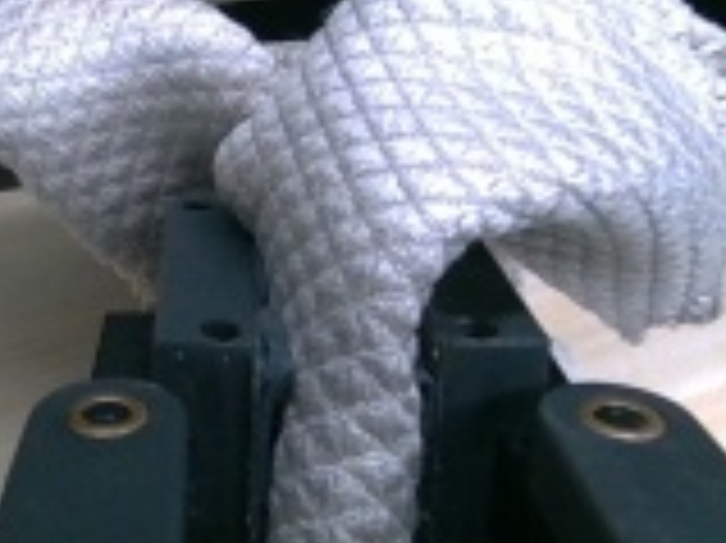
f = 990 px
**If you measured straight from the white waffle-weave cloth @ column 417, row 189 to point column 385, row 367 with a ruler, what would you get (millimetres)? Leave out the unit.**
15

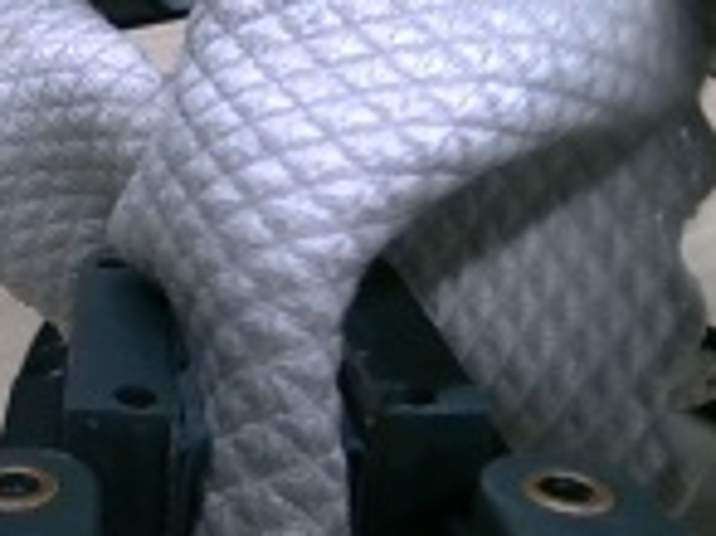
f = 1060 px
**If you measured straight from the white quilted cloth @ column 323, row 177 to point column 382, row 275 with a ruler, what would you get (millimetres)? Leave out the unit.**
15

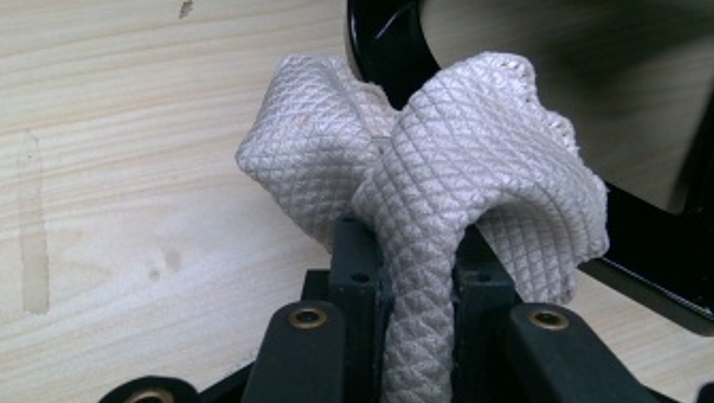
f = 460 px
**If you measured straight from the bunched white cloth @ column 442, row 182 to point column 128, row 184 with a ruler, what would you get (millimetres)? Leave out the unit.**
165

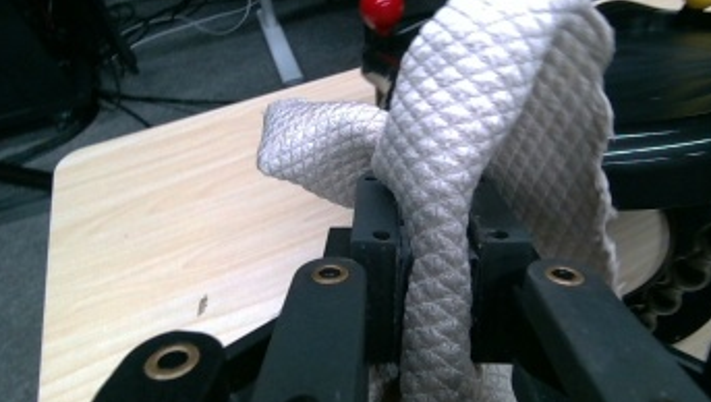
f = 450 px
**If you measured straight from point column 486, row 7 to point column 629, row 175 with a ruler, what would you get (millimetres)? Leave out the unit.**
61

